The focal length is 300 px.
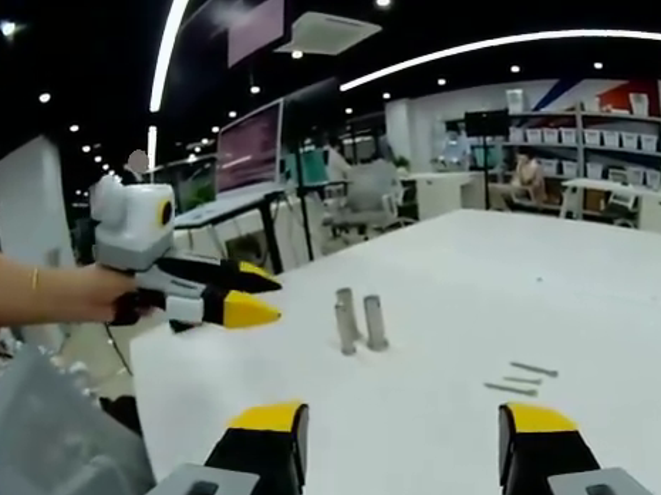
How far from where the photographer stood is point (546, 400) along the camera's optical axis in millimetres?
191

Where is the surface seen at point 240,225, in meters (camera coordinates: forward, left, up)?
(1.971, 0.607, 0.153)

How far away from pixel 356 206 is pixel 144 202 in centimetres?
287.2

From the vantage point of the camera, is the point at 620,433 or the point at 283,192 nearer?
the point at 620,433

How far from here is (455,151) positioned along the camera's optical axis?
4621 mm

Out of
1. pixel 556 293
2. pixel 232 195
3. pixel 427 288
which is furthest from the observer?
pixel 232 195

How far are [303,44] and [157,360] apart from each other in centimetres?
363.6

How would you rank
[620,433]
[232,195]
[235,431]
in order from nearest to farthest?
[235,431], [620,433], [232,195]

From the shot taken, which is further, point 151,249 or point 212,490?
point 151,249

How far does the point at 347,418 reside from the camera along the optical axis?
0.784 feet

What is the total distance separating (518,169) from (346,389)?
4496 mm

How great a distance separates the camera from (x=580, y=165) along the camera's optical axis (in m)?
3.54

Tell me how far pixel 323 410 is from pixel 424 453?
105 mm

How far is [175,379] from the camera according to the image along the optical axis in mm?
334

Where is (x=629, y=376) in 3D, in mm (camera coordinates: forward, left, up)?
(167, -293, -126)

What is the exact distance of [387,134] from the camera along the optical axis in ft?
20.66

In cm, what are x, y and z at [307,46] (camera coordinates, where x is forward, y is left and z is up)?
(302.9, 40.0, 239.6)

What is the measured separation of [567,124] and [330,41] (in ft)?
13.15

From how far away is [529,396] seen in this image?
0.670ft

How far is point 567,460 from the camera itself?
4.4 centimetres

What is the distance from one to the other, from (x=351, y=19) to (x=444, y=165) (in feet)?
10.36

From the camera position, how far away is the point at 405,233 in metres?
0.85
